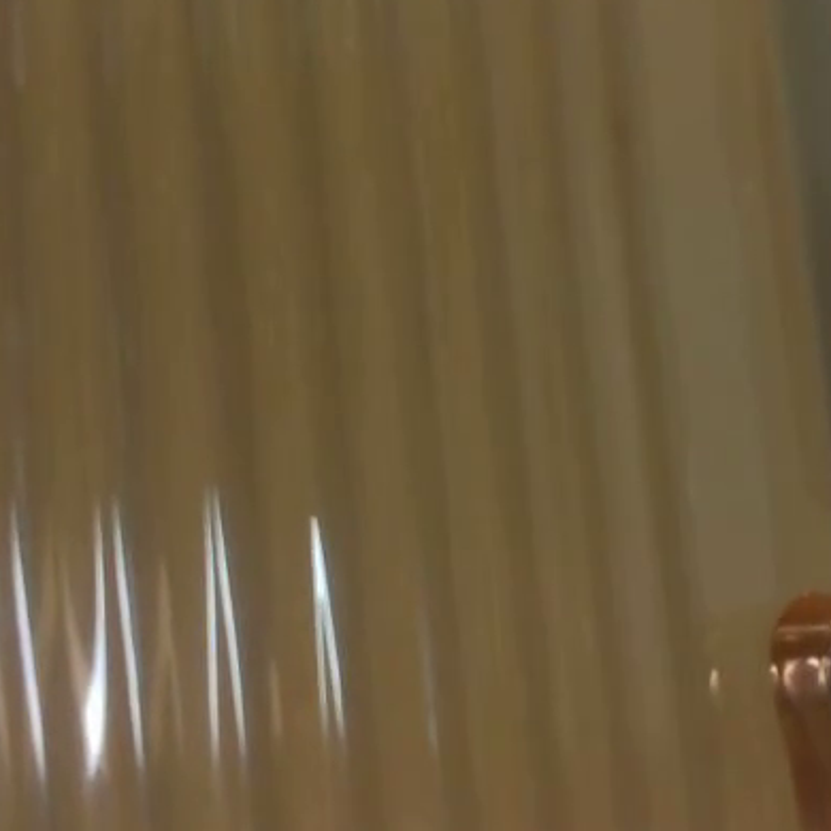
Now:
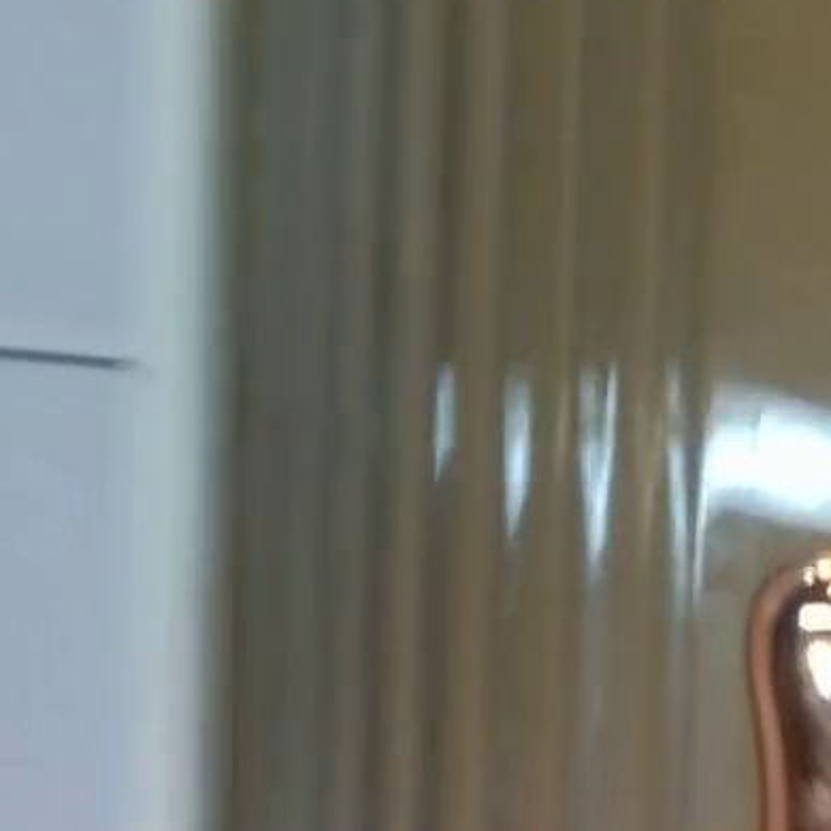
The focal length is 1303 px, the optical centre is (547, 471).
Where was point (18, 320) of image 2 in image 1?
out of view
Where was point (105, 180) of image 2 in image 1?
out of view
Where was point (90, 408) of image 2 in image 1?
out of view
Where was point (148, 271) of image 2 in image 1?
out of view
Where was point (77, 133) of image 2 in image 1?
out of view
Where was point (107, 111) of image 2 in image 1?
out of view
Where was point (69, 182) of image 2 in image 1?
out of view
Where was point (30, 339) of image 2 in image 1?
out of view
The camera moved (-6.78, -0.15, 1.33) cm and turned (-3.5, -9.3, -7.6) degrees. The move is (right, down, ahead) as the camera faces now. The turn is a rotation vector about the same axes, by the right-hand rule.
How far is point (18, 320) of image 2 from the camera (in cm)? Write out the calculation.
Same point in image 1: out of view, so can't triangulate
Depth by eye ≈ 36.1 cm
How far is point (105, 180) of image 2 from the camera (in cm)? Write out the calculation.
Same point in image 1: out of view, so can't triangulate
Depth by eye ≈ 36.2 cm
